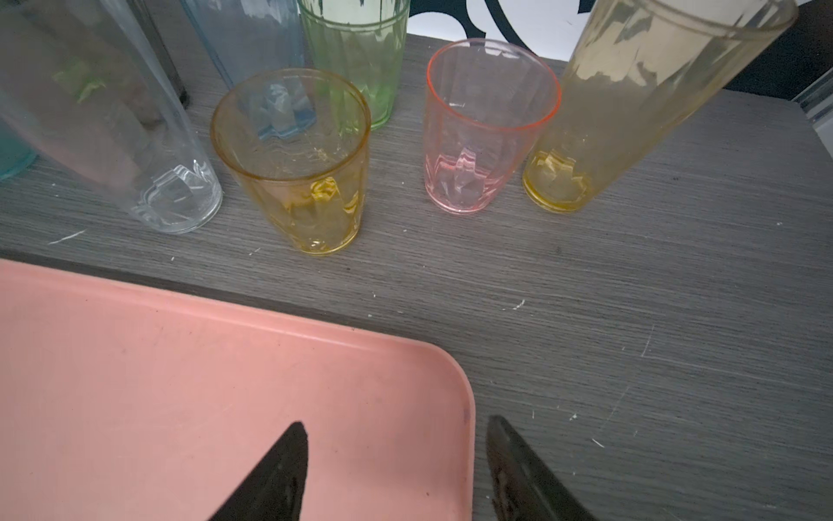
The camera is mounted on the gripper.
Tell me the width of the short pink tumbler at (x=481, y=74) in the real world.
7.3 cm
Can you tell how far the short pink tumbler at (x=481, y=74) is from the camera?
21.1 cm
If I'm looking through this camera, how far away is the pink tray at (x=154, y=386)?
17.8 cm
